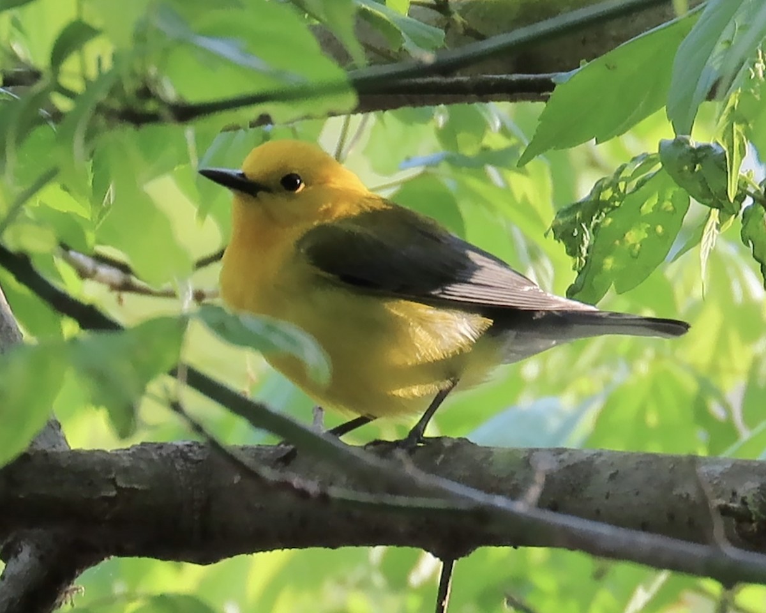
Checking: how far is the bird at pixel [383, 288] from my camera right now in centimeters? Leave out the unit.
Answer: 40.8
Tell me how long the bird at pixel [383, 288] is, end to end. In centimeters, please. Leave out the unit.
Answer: 14.1
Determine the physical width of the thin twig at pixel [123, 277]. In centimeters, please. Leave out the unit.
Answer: 0.6
